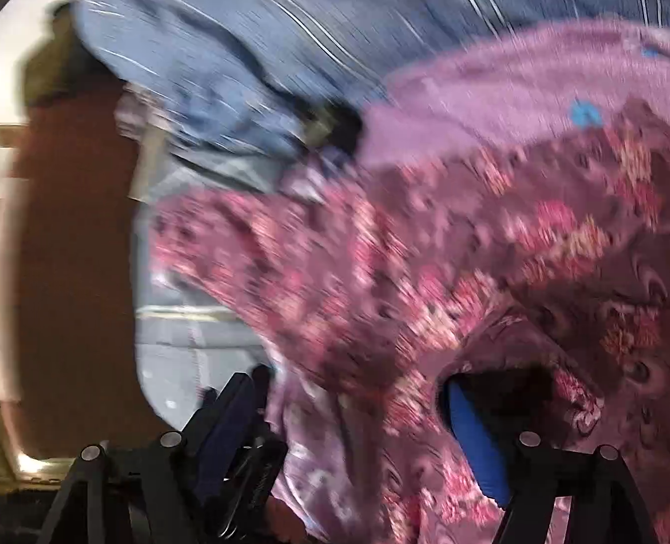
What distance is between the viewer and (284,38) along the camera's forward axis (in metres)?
0.235

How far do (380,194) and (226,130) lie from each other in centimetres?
24.8

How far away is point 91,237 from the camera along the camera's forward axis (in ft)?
1.495

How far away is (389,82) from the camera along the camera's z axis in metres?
0.249

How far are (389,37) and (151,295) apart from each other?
45.2 centimetres

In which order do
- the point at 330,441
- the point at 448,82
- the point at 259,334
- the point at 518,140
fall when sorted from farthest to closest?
the point at 259,334 → the point at 330,441 → the point at 448,82 → the point at 518,140

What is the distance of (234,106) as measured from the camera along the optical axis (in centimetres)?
33.5

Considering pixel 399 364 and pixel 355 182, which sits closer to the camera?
pixel 399 364

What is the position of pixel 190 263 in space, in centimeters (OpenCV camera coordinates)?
(-18.4, -1.3, 35.8)

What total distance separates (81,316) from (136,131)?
38.0 cm

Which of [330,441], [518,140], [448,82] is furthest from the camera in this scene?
[330,441]

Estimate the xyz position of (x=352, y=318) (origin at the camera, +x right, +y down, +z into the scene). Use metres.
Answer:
(0.014, 0.036, 0.240)

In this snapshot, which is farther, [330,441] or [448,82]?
[330,441]

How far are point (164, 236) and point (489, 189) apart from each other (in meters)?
0.394

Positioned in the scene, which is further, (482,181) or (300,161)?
(300,161)

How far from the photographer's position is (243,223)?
0.337 metres

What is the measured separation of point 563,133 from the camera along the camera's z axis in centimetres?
12.9

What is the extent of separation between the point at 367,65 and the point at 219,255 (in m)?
0.261

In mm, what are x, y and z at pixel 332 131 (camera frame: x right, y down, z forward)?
(-4, -148, 298)

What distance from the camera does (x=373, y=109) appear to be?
26.9cm

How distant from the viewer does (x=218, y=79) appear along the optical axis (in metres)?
0.304

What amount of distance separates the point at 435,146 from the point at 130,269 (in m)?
0.576

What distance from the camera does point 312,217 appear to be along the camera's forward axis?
0.941 ft
